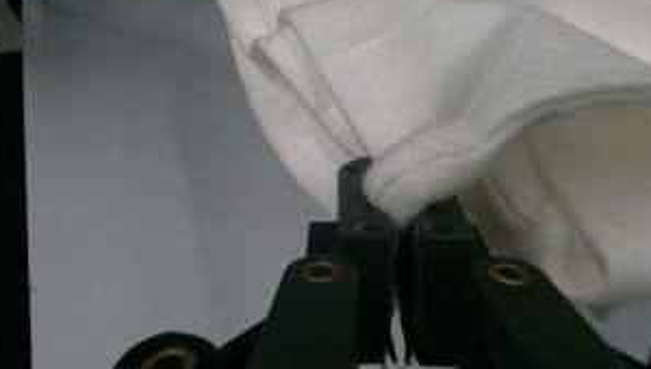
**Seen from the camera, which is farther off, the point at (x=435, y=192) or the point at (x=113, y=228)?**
The point at (x=113, y=228).

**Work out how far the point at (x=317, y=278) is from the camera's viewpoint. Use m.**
0.070 meters.

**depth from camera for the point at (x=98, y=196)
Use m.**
0.243 meters.

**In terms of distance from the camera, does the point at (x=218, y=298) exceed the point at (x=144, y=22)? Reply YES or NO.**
NO.

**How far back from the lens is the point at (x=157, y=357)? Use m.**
0.057 meters.

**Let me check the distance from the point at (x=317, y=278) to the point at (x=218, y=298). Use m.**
0.157 meters.

